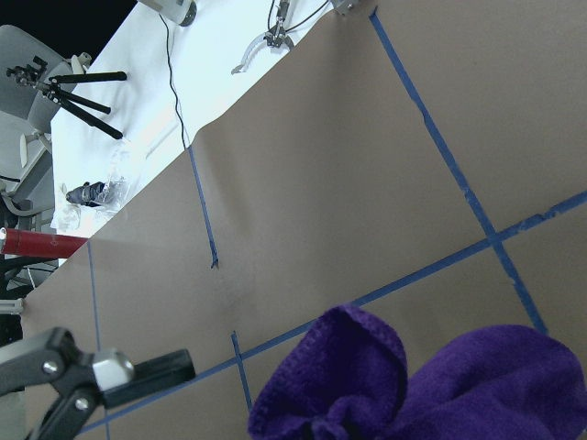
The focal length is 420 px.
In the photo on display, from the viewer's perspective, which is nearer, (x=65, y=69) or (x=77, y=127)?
(x=77, y=127)

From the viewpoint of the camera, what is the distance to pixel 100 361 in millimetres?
221

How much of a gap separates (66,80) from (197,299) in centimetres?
79.3

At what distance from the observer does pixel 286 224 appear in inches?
24.46

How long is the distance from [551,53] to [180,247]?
2.050 feet

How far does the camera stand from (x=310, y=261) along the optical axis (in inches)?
23.02

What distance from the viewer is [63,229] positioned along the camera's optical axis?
1298mm

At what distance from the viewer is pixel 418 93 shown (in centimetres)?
51.6

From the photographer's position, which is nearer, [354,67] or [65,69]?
[354,67]

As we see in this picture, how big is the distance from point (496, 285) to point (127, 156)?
0.943 meters

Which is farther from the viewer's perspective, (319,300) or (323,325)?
(319,300)

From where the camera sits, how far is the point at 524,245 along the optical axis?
419 mm

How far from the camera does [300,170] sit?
2.031 ft

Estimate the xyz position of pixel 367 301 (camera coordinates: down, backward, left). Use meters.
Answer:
(0.101, -0.520, -0.089)

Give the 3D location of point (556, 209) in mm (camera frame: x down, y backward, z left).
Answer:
(-9, -406, -251)

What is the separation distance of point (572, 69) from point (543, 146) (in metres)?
0.079

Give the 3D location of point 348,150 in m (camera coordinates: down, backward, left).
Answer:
(-0.091, -0.569, -0.073)

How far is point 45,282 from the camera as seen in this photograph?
1.128 meters

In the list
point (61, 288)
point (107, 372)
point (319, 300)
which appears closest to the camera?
point (107, 372)

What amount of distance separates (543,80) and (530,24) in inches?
2.61

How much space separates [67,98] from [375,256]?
1014mm

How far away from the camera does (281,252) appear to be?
0.620 meters

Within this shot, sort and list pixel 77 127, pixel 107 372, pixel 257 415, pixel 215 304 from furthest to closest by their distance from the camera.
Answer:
pixel 77 127, pixel 215 304, pixel 107 372, pixel 257 415
